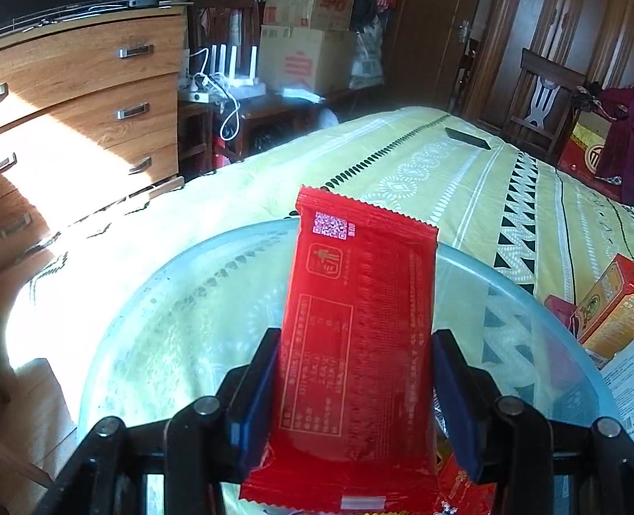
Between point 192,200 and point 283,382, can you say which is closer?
point 283,382

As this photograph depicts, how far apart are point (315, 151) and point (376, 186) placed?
14.6 centimetres

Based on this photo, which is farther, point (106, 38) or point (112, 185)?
point (112, 185)

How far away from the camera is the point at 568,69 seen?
1363mm

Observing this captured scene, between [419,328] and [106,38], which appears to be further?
[106,38]

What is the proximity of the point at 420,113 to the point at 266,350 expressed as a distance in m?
1.204

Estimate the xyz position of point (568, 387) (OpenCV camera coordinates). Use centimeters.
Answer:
(20.8, 11.1, 22.0)

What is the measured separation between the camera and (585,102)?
121.3 centimetres

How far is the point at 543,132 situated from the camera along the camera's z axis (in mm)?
1588

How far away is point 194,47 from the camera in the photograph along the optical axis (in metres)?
1.190

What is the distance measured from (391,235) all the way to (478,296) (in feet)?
0.665

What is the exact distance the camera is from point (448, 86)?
211.7cm

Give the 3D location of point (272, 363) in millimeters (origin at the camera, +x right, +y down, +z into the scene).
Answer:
(-13, 31, 98)

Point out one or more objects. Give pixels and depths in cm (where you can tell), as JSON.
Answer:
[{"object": "wooden dresser", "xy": [54, 122]}, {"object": "yellow patterned cover", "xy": [472, 178], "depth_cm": 75.3}, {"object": "clear bluish bowl", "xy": [161, 304]}, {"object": "orange-red box", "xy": [619, 308], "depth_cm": 29.6}, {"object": "red snack packet", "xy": [359, 354], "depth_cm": 10.6}]

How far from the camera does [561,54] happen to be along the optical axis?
138.0 cm

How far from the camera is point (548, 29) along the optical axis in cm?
134.6

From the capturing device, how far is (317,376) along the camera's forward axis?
101mm

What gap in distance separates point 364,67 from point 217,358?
6.286 ft
